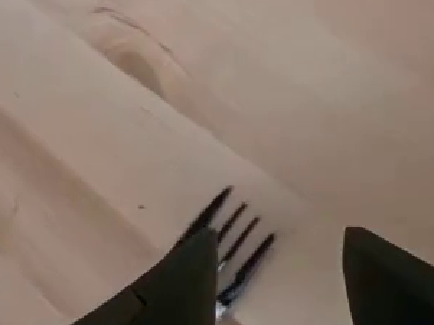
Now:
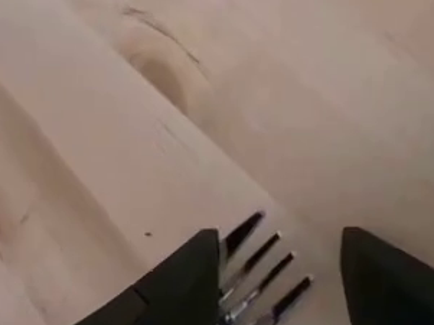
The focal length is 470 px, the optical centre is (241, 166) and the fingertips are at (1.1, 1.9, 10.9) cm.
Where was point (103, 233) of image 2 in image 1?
[96, 213]
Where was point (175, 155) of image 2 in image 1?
[158, 136]
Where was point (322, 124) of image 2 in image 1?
[287, 99]
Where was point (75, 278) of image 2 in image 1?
[73, 259]
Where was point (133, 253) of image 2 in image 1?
[127, 225]
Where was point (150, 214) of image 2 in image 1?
[143, 190]
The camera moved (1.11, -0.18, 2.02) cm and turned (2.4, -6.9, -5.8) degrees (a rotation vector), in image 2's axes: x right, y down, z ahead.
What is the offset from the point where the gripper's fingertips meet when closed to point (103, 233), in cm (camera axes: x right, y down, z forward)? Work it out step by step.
In image 1: (96, 213)
Lens distortion: small
Corrected for the turn = (96, 213) rotated by (-2.4, 6.9, 5.8) degrees = (151, 220)
Shift in x = 151 - 103 = 48 px
Pixels from centre = 151 - 241 = -90 px
Depth = (focal length * move right - pixels from centre * move ahead) / shift = (470 * 1.11 - (-90) * 2.02) / 48 = (521.7 - (-181.8)) / 48 = 703.5 / 48 = 14.7 cm
Right of the camera = (x - centre x) * depth / focal length = (103 - 241) * 14.7 / 470 = -4.3 cm
Down from the camera = (y - centre y) * depth / focal length = (233 - 166) * 14.7 / 470 = 2.1 cm
Offset = (right, down, depth) - fingertips = (-4.3, 2.1, 14.7) - (1.1, 1.9, 10.9) = (-5.4, 0.2, 3.8) cm
Between the fingers? no
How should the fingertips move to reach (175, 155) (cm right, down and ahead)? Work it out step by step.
In image 1: (158, 136)
Lens distortion: small
Corrected for the turn = (158, 136) rotated by (-2.4, 6.9, 5.8) degrees = (218, 151)
Shift in x = 218 - 175 = 43 px
Pixels from centre = 218 - 241 = -23 px
Depth = (focal length * move right - pixels from centre * move ahead) / shift = (470 * 1.11 - (-23) * 2.02) / 43 = (521.7 - (-46.46)) / 43 = 568.16 / 43 = 13.2 cm
Right of the camera = (x - centre x) * depth / focal length = (175 - 241) * 13.2 / 470 = -1.9 cm
Down from the camera = (y - centre y) * depth / focal length = (155 - 166) * 13.2 / 470 = -0.3 cm
Offset = (right, down, depth) - fingertips = (-1.9, -0.3, 13.2) - (1.1, 1.9, 10.9) = (-3.0, -2.2, 2.3) cm
Between the fingers? no
